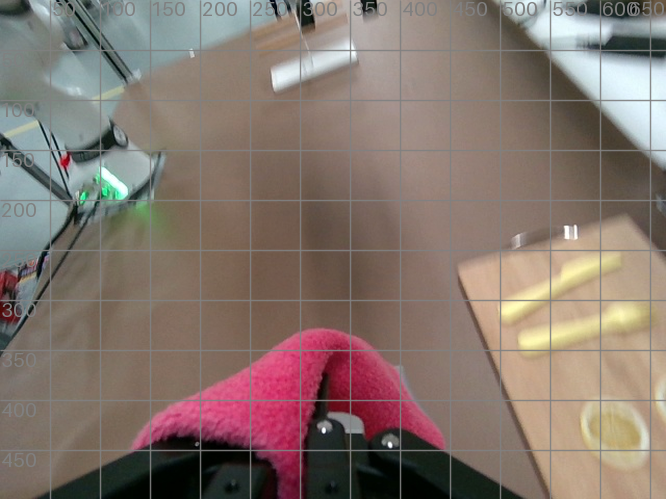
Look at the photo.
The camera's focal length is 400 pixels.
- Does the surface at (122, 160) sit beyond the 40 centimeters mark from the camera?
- yes
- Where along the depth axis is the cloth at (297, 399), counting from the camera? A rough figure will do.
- 12 centimeters
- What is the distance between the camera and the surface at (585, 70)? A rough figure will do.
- 77 centimeters
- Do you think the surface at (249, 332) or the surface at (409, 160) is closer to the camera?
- the surface at (249, 332)
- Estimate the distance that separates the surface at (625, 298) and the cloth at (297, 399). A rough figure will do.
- 52 centimeters
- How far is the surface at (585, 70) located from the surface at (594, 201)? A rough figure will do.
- 34 centimeters
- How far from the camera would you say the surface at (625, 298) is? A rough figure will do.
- 49 centimeters
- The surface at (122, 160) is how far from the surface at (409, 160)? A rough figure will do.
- 65 centimeters
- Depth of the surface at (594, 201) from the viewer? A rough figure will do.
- 59 centimeters
